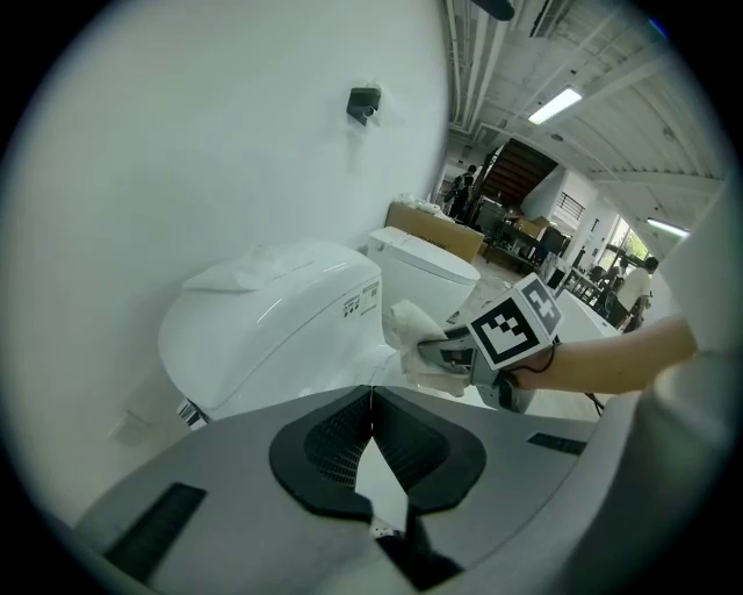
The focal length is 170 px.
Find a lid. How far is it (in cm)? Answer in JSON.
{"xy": [413, 251], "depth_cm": 94.5}
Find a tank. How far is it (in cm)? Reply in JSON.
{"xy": [238, 350], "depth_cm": 13.8}
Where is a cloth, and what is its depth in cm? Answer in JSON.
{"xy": [413, 327], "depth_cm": 27.7}
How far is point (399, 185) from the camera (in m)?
1.39
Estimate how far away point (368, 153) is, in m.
0.73
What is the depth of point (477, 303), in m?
1.70
